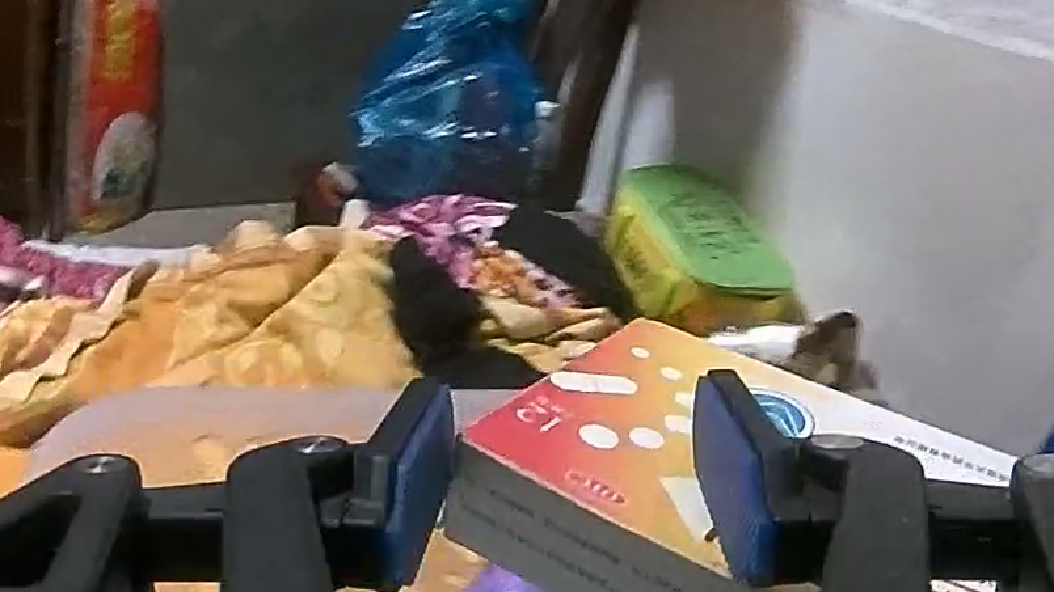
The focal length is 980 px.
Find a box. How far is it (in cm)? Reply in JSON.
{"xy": [691, 257], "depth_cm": 121.6}
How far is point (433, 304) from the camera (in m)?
1.143
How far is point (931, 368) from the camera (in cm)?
105.4
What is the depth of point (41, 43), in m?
2.089
